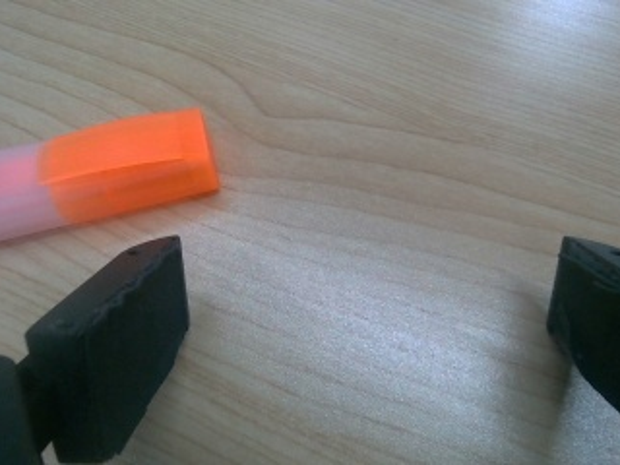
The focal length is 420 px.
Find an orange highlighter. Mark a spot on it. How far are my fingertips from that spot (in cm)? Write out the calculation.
Where the fingertips would meet: pixel (363, 256), depth ≈ 11.2 cm
Orange highlighter: pixel (132, 163), depth ≈ 10.6 cm
Forward = object depth − fingertip depth = 10.6 − 11.2 = -0.6 cm
Right of the fingertips ≈ -5.9 cm
Down from the fingertips ≈ -2.4 cm
Distance = √(forward² + right² + down²) = √((-0.6)² + (-5.9)² + (-2.4)²) = 6.4 cm
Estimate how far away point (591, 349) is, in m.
0.077
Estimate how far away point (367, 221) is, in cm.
11.5
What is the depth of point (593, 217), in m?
0.116
